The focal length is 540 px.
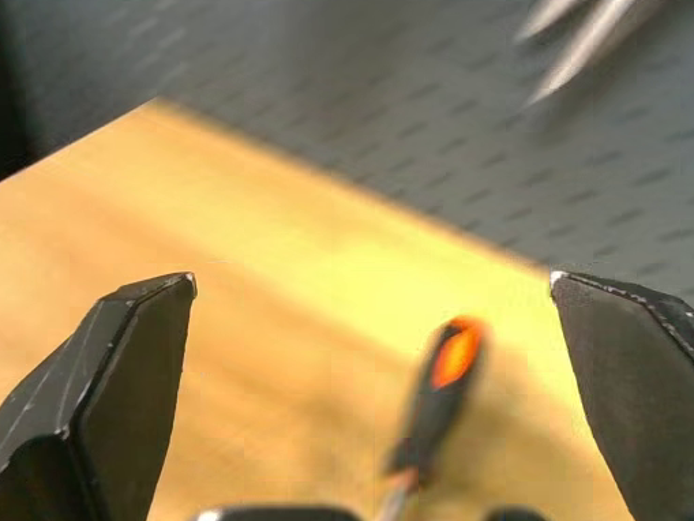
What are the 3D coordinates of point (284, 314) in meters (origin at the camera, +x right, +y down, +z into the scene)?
(-0.031, 0.026, 0.264)

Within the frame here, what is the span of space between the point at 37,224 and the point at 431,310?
21.0cm

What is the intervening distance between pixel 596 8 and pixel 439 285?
5.84 inches

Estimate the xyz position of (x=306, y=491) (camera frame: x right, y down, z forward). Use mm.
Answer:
(-16, 88, 207)

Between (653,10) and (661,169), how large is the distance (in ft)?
0.238

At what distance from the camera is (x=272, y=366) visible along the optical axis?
24.2 cm

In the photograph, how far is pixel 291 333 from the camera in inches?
10.10

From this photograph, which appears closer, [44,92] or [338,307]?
[338,307]

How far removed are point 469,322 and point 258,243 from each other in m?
0.119

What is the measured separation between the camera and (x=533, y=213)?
11.47 inches

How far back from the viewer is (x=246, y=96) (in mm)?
332

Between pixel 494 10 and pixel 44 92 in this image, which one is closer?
pixel 494 10

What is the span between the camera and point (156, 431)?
0.270 ft

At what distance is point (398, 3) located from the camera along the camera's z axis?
256 millimetres

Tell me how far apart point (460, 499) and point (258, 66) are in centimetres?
25.1

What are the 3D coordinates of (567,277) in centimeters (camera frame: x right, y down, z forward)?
(4.1, 0.3, 10.0)

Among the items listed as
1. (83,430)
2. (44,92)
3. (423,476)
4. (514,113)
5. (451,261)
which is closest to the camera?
(83,430)

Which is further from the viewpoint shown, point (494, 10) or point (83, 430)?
point (494, 10)

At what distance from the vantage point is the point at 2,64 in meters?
0.417

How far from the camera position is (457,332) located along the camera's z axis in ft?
0.823

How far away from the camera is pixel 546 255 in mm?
303

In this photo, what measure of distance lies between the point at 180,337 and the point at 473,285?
0.737 feet

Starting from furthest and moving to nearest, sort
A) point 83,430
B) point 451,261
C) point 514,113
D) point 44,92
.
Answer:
point 44,92 > point 451,261 > point 514,113 > point 83,430
